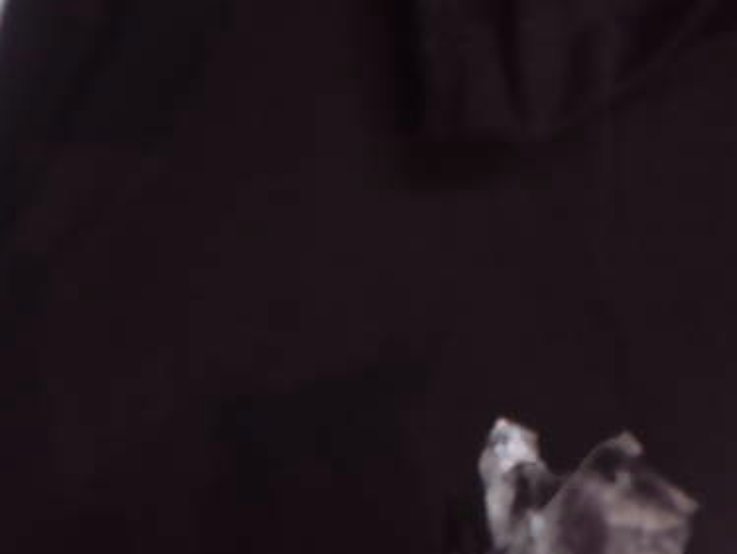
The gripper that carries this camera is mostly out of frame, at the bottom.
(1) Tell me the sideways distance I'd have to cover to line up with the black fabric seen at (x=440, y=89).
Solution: 3.5 cm right
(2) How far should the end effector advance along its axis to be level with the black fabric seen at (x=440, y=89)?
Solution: 7.5 cm
